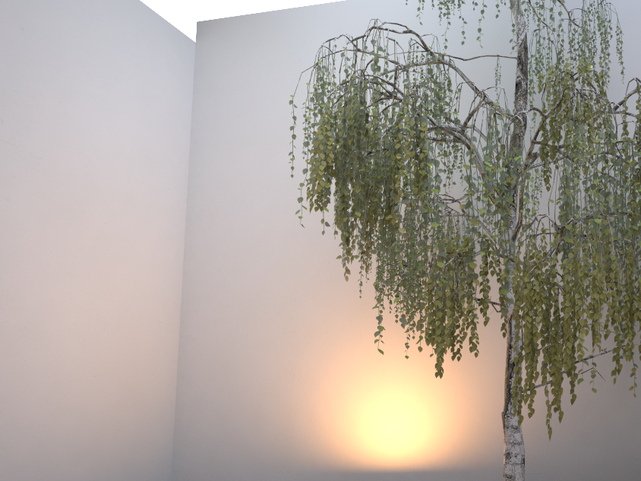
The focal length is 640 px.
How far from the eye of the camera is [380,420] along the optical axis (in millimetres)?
3894

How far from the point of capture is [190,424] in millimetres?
4484

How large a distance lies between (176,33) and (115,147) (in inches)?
41.2

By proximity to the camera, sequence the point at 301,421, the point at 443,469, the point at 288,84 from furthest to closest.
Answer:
1. the point at 288,84
2. the point at 301,421
3. the point at 443,469

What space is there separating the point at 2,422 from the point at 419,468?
2100 millimetres

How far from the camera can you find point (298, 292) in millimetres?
4321

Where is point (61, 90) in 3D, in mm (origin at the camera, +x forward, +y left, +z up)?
(4027, 1341, 784)

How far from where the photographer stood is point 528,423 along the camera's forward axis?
3477mm

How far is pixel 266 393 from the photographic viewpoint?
428 centimetres

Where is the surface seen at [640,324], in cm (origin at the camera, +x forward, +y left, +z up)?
(212, -115, -30)

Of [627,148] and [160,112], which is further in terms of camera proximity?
[160,112]

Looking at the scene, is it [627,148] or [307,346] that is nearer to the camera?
[627,148]

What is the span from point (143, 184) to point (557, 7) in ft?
9.16

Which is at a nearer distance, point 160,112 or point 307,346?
point 307,346

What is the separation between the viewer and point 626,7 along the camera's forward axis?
3.70 m

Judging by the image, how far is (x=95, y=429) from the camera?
13.1ft

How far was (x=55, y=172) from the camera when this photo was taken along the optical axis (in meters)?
3.94

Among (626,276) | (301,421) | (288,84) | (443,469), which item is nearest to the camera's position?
(626,276)

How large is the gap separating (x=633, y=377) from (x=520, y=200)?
1.26 meters

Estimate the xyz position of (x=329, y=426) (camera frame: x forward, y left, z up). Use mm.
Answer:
(4040, -59, -1158)

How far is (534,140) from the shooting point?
2688 millimetres

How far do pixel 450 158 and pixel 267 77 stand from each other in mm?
1473

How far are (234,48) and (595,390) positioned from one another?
344 centimetres
